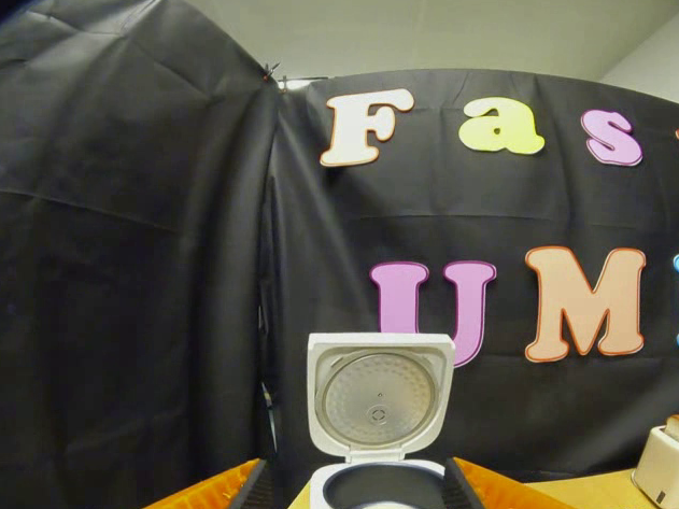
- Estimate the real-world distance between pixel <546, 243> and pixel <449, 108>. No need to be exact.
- 55 centimetres.
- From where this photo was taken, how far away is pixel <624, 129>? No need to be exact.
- 76 centimetres.
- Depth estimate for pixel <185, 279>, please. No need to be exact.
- 64 centimetres.
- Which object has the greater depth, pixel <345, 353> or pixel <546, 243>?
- Pixel <546, 243>.
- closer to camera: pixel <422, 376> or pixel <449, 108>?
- Pixel <422, 376>.
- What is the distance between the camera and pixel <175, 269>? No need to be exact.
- 62 centimetres.
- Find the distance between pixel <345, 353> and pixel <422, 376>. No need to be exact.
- 13 centimetres.
